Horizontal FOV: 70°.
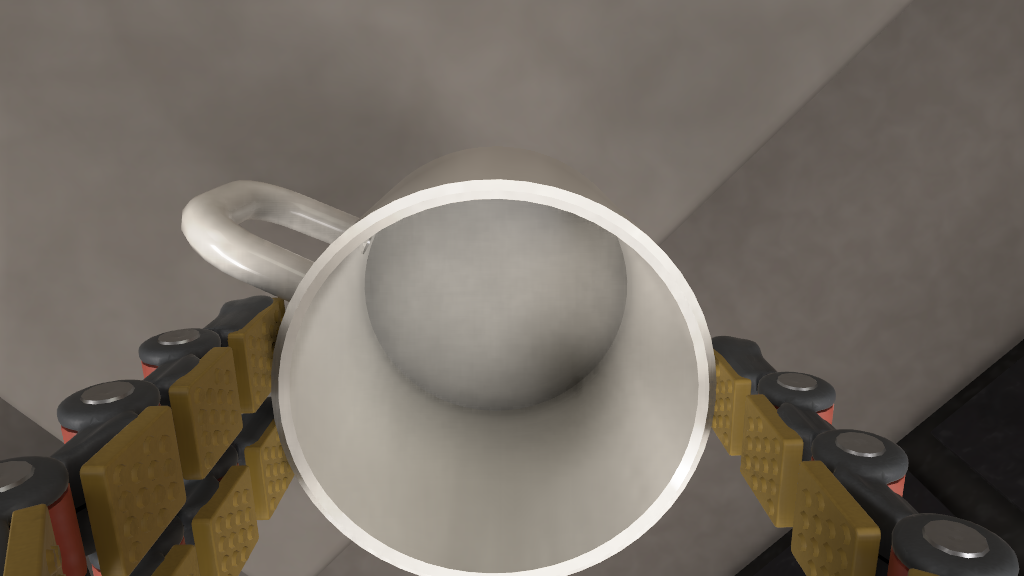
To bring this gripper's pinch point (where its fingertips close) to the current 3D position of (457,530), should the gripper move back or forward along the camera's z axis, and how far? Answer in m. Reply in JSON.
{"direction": "forward", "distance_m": 0.024}

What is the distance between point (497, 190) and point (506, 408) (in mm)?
125

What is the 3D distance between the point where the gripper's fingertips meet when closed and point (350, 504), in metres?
0.045

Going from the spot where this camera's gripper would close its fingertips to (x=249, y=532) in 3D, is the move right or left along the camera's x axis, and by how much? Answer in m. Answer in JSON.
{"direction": "left", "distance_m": 0.050}

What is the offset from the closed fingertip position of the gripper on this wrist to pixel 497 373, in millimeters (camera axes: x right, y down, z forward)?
(-1, 4, 86)

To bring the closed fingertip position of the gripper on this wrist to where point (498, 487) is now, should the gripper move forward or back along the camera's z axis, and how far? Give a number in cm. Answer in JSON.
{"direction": "forward", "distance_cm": 4.5}

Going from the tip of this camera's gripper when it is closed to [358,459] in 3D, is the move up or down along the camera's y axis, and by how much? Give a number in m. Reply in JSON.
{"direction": "down", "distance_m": 0.020}

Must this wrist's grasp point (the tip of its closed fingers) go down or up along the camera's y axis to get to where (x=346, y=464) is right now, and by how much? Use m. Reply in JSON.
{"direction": "down", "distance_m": 0.019}

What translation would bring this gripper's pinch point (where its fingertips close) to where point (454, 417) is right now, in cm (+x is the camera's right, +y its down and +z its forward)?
(-1.6, 1.8, 8.0)

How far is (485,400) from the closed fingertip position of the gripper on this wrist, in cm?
9.0

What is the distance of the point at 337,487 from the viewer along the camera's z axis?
176 millimetres

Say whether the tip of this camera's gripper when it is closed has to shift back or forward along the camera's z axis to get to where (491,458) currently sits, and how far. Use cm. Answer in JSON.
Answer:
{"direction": "forward", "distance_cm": 6.0}

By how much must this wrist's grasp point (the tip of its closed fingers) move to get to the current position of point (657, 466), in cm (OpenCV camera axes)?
(4.0, 1.8, 1.3)

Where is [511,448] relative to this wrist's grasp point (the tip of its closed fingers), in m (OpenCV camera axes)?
(0.004, 0.026, 0.065)

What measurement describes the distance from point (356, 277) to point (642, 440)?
0.326ft

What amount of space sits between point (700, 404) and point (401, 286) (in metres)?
0.115

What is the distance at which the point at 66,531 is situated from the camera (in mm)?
96

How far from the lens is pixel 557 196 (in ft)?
0.491

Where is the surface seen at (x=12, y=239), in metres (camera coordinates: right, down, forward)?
(-0.280, -0.027, 0.409)

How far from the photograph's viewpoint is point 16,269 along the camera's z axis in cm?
41.4
